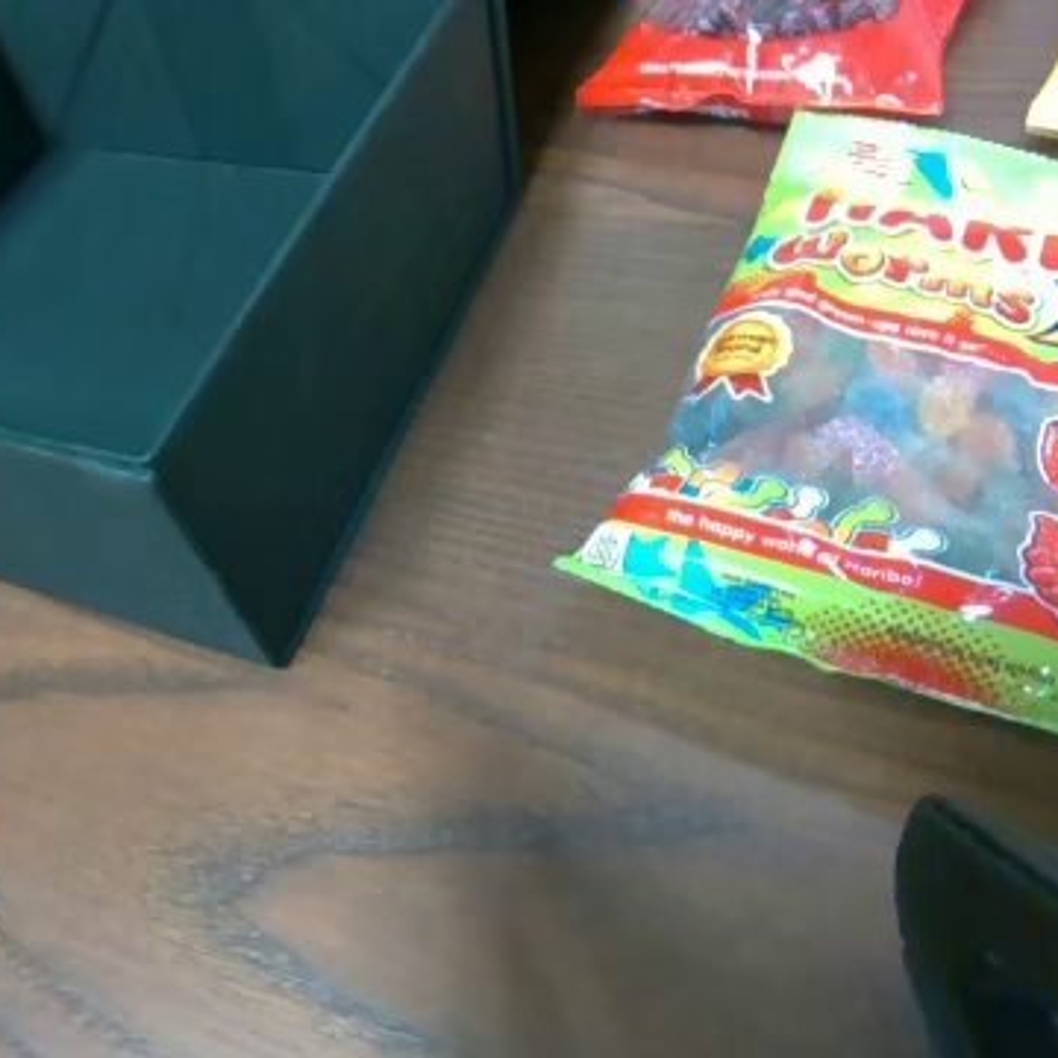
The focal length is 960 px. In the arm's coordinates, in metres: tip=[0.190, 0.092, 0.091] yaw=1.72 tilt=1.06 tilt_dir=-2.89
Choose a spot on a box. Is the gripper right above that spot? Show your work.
Box: at (22, 312)
Where the gripper would land: (520, 1032)
Offset right in the image ~ -0.157 m
Offset up in the image ~ 0.218 m
Image right, in the arm's axes = (cos(yaw), sin(yaw)) = (cos(1.72), sin(1.72)) = (-0.149, 0.989)
Image up, in the arm's axes = (-sin(yaw), cos(yaw)) = (-0.989, -0.149)
Move = offset right * image right + offset up * image up = -0.157 * (-0.149, 0.989) + 0.218 * (-0.989, -0.149) = (-0.192, -0.188) m
Target = tip + move = (0.190, 0.092) + (-0.192, -0.188) = (-0.002, -0.096) m
Distance to move = sqrt((-0.192)**2 + (-0.188)**2) = 0.269 m
Lined up (within 0.02 m)? 0.269 >= 0.02, so no
